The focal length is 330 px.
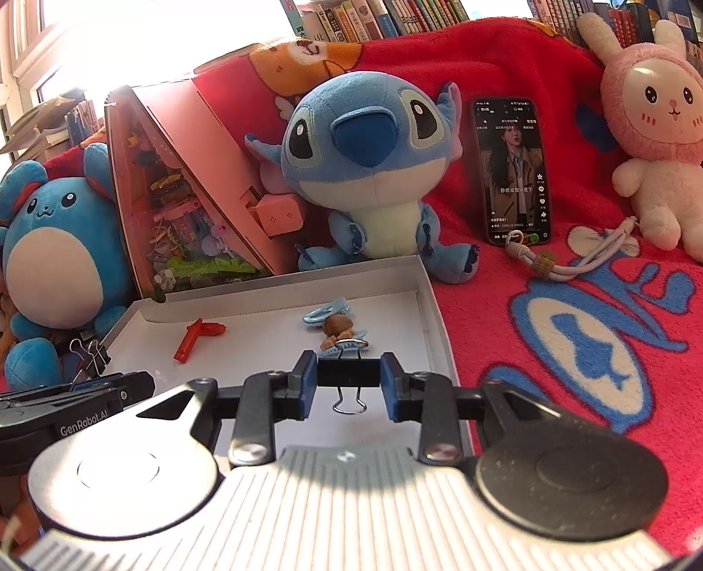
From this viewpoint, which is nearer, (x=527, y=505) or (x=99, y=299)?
(x=527, y=505)

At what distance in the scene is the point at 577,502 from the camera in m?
0.035

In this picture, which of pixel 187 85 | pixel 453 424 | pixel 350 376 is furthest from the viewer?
pixel 187 85

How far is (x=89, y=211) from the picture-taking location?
0.264 metres

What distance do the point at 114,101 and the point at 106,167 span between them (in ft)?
0.286

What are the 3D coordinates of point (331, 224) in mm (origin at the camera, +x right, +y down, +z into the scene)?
(-14, -49, 285)

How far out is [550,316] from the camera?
0.211m

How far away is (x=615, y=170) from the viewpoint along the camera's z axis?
0.891 feet

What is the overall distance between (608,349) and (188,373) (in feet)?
1.057

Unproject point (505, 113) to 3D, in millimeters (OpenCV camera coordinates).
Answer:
(170, -179, 290)

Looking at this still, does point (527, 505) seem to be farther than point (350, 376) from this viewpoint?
No

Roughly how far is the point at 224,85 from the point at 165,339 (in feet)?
0.923

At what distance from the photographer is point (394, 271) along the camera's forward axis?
268 millimetres

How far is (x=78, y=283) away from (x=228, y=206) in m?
0.191

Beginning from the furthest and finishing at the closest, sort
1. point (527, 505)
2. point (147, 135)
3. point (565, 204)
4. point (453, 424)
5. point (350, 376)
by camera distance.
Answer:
point (565, 204) > point (147, 135) > point (350, 376) > point (453, 424) > point (527, 505)

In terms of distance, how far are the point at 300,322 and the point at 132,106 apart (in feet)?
0.782

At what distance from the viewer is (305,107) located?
0.769 ft

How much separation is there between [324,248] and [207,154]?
0.139 metres

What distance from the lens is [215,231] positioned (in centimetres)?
26.7

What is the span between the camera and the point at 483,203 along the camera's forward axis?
0.316 m

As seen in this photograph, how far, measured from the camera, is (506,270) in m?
0.275

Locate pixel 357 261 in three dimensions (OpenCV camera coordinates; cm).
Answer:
(0.8, -1.5, 27.6)

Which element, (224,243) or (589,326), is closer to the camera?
(589,326)
